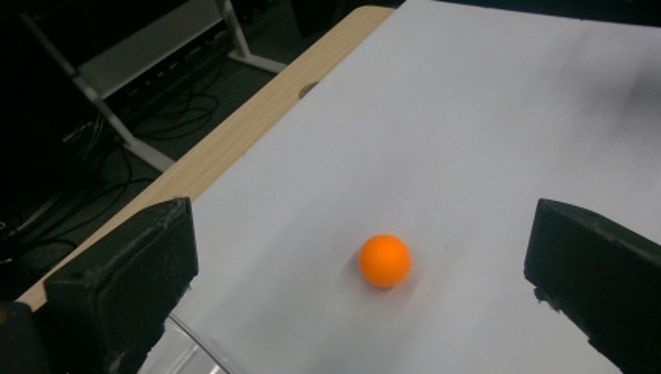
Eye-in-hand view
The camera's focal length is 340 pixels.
A gripper closing on the ball near x=385, y=259 needs an opening of about 4.1 centimeters.
